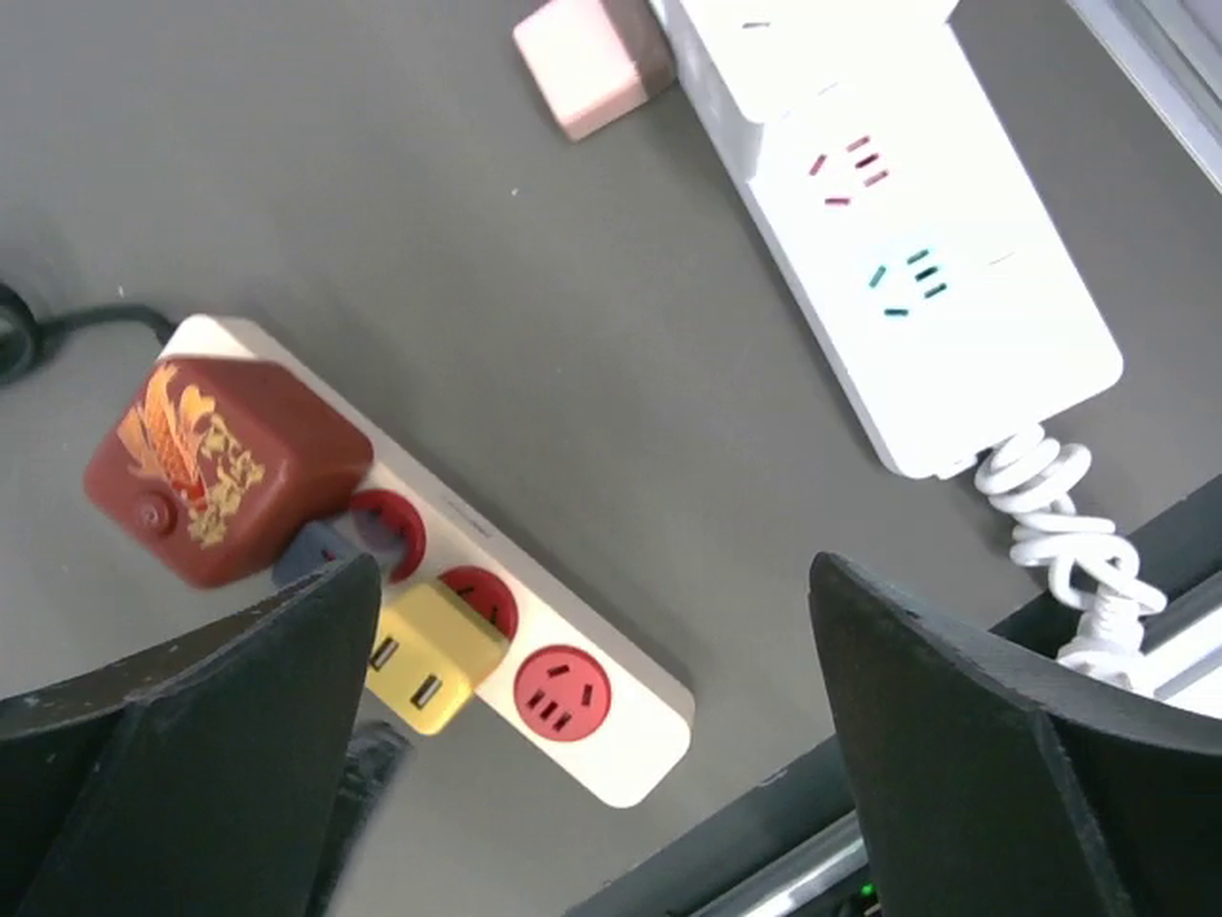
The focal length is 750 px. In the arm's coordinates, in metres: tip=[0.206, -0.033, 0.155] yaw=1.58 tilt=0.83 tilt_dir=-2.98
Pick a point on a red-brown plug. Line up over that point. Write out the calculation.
Red-brown plug: pixel (220, 478)
Spot straight below the gripper: (658, 496)
Gap right in the picture ≈ -0.122 m
Gap up in the picture ≈ 0.011 m
Picture right, in the arm's axes = (cos(yaw), sin(yaw)) = (cos(1.58), sin(1.58)) = (-0.009, 1.000)
Picture up, in the arm's axes = (-sin(yaw), cos(yaw)) = (-1.000, -0.009)
Move = gap right × picture right + gap up × picture up = -0.122 × (-0.009, 1.000) + 0.011 × (-1.000, -0.009) = (-0.010, -0.122) m
New position = tip + move = (0.206, -0.033) + (-0.010, -0.122) = (0.196, -0.155) m
Distance to move = √((-0.010)² + (-0.122)²) = 0.122 m
Lined up to begin with (within 0.02 m)? 0.122 ≥ 0.02, so no
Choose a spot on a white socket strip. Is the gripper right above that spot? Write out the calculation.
White socket strip: pixel (629, 736)
Spot straight below the gripper: (658, 496)
Gap right in the picture ≈ -0.008 m
Gap up in the picture ≈ -0.086 m
Picture right, in the arm's axes = (cos(yaw), sin(yaw)) = (cos(1.58), sin(1.58)) = (-0.009, 1.000)
Picture up, in the arm's axes = (-sin(yaw), cos(yaw)) = (-1.000, -0.009)
Move = gap right × picture right + gap up × picture up = -0.008 × (-0.009, 1.000) + (-0.086) × (-1.000, -0.009) = (0.086, -0.007) m
New position = tip + move = (0.206, -0.033) + (0.086, -0.007) = (0.292, -0.040) m
Distance to move = √(0.086² + (-0.007)²) = 0.086 m
Lined up (within 0.02 m)? 0.086 ≥ 0.02, so no
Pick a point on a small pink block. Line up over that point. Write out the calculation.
Small pink block: pixel (592, 39)
Spot straight below the gripper: (658, 496)
Gap right in the picture ≈ -0.022 m
Gap up in the picture ≈ 0.161 m
Picture right, in the arm's axes = (cos(yaw), sin(yaw)) = (cos(1.58), sin(1.58)) = (-0.009, 1.000)
Picture up, in the arm's axes = (-sin(yaw), cos(yaw)) = (-1.000, -0.009)
Move = gap right × picture right + gap up × picture up = -0.022 × (-0.009, 1.000) + 0.161 × (-1.000, -0.009) = (-0.161, -0.023) m
New position = tip + move = (0.206, -0.033) + (-0.161, -0.023) = (0.045, -0.056) m
Distance to move = √((-0.161)² + (-0.023)²) = 0.163 m
Lined up to begin with (within 0.02 m)? 0.163 ≥ 0.02, so no
